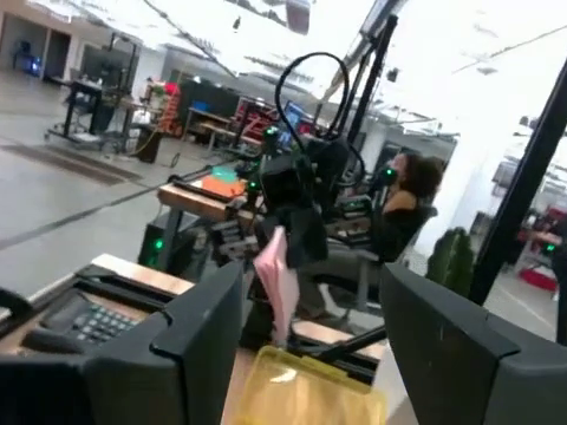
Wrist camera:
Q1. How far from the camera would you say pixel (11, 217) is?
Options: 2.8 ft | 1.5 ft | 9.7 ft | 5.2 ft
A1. 9.7 ft

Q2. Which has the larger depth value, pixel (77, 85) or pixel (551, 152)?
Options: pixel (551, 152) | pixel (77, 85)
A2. pixel (77, 85)

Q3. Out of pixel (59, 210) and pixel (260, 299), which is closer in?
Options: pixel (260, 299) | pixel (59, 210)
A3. pixel (260, 299)

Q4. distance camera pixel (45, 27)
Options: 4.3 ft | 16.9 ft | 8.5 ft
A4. 16.9 ft

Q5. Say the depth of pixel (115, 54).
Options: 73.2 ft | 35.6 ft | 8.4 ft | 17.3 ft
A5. 17.3 ft

